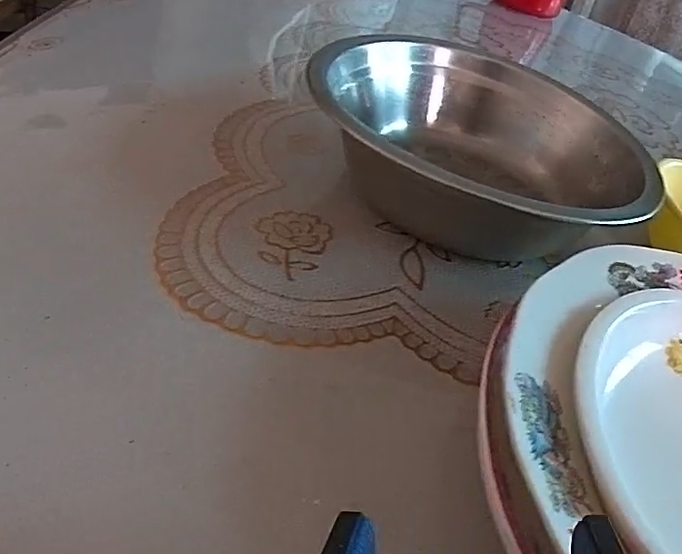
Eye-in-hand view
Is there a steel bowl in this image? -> yep
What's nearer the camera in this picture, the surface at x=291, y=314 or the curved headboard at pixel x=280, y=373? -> I don't see the curved headboard anywhere in the frame.
